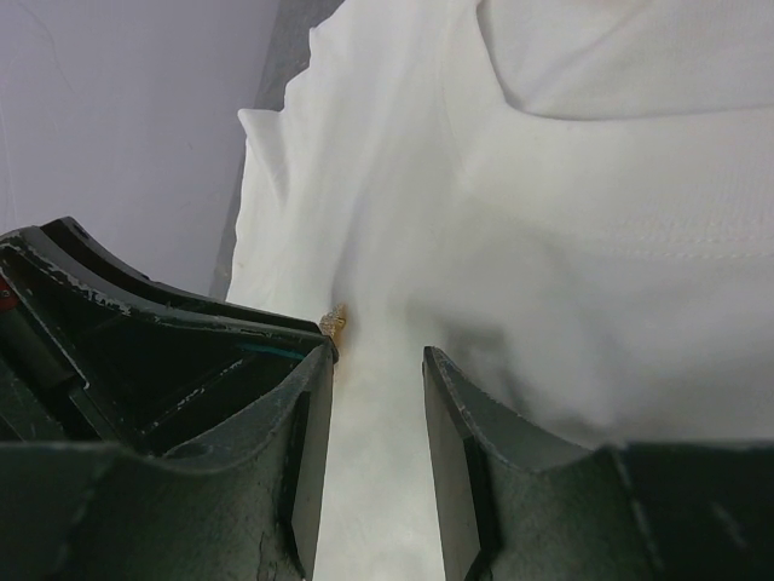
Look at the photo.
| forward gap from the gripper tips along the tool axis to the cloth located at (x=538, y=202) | 2.0 centimetres |
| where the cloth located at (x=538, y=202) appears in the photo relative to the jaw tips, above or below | above |
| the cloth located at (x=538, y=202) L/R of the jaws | right |
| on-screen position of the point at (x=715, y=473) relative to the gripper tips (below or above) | below |
